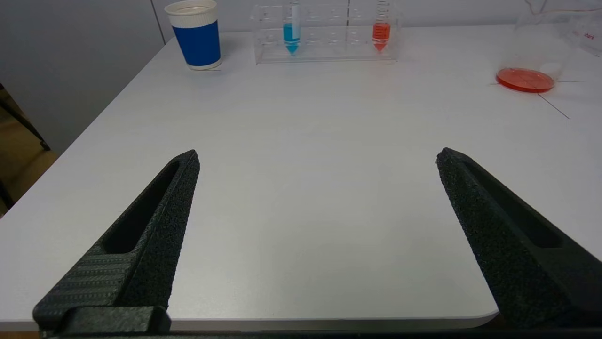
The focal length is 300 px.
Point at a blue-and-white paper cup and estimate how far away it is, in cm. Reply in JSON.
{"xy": [195, 43], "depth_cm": 46.6}
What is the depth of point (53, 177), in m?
0.32
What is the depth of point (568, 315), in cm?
6.1
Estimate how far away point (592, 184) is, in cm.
28.5
